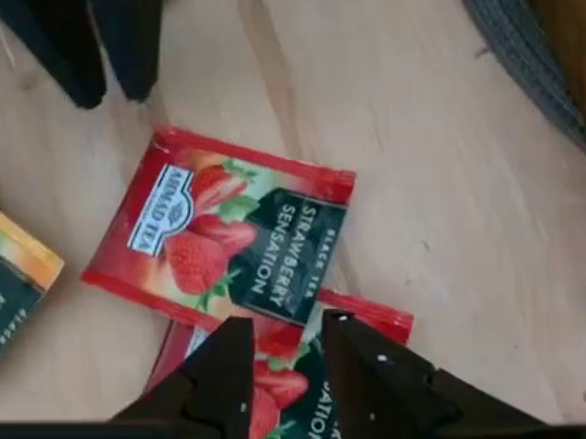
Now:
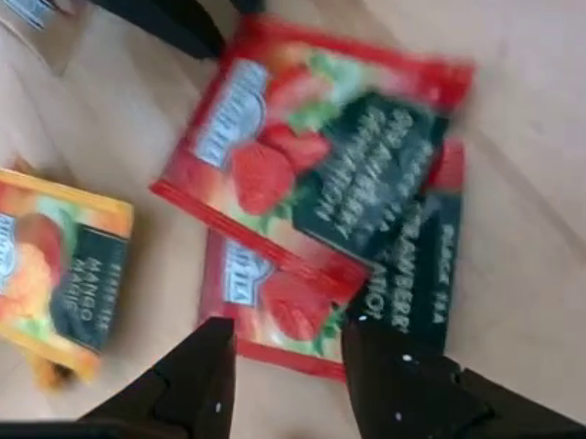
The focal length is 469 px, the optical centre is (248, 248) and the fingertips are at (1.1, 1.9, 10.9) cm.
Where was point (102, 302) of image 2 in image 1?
out of view
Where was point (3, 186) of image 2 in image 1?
out of view
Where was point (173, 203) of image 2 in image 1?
[106, 291]
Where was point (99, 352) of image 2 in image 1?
out of view
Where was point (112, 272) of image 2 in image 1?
[15, 315]
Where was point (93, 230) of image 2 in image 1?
[10, 267]
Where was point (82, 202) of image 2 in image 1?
[9, 233]
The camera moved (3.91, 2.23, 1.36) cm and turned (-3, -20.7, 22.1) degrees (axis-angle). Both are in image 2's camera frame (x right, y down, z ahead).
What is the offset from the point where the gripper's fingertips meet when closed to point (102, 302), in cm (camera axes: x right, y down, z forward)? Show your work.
Match in image 1: out of view, so can't triangulate
Depth ≈ 16.0 cm
Right of the camera = (x - centre x) · depth / focal length = (102 - 248) · 16.0 / 469 = -5.0 cm
Down from the camera = (y - centre y) · depth / focal length = (302 - 248) · 16.0 / 469 = 1.8 cm
Offset = (right, down, depth) - fingertips = (-5.0, 1.8, 16.0) - (1.1, 1.9, 10.9) = (-6.1, -0.1, 5.1) cm
Between the fingers? no
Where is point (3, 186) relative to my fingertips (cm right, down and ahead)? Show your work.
Match in image 1: out of view, so can't triangulate
Depth ≈ 18.1 cm
Right of the camera = (x - centre x) · depth / focal length = (3 - 248) · 18.1 / 469 = -9.5 cm
Down from the camera = (y - centre y) · depth / focal length = (186 - 248) · 18.1 / 469 = -2.4 cm
Offset = (right, down, depth) - fingertips = (-9.5, -2.4, 18.1) - (1.1, 1.9, 10.9) = (-10.6, -4.3, 7.2) cm
Between the fingers? no
